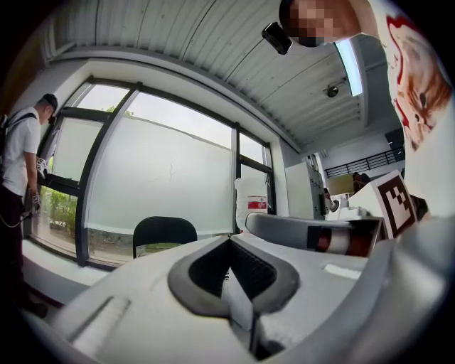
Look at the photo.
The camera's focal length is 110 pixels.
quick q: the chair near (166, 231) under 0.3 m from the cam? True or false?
false

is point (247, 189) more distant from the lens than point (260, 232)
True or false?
true

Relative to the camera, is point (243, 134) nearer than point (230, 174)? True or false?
false

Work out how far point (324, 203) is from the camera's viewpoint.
1.58 m

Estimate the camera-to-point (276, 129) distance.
1.94 m

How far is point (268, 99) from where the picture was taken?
1.50 m

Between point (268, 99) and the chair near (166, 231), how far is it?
2.26 m

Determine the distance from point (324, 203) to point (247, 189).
1.83 m

